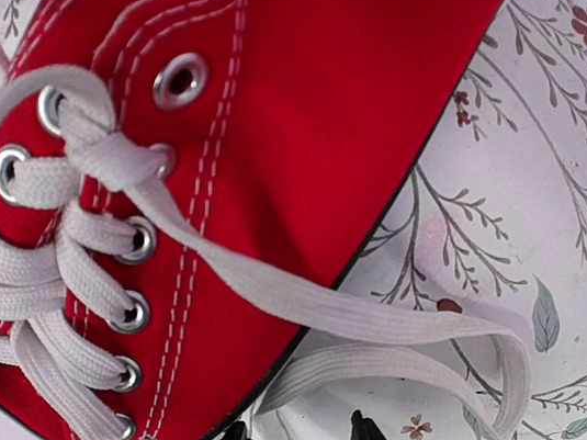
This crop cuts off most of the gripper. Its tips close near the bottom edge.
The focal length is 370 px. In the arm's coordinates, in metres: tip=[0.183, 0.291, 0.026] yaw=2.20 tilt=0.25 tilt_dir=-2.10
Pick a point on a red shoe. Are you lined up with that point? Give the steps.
Red shoe: pixel (269, 110)
Spot straight below the gripper: (307, 397)
Error right in the image ≈ -0.003 m
Error up in the image ≈ 0.080 m
Image right, in the arm's axes = (cos(yaw), sin(yaw)) = (cos(2.20), sin(2.20)) = (-0.589, 0.808)
Image up, in the arm's axes = (-sin(yaw), cos(yaw)) = (-0.808, -0.589)
Move = error right × image right + error up × image up = -0.003 × (-0.589, 0.808) + 0.080 × (-0.808, -0.589) = (-0.063, -0.050) m
Target = tip + move = (0.183, 0.291) + (-0.063, -0.050) = (0.120, 0.241) m
Distance to move = √((-0.063)² + (-0.050)²) = 0.080 m
Lined up (within 0.02 m)? 0.080 ≥ 0.02, so no
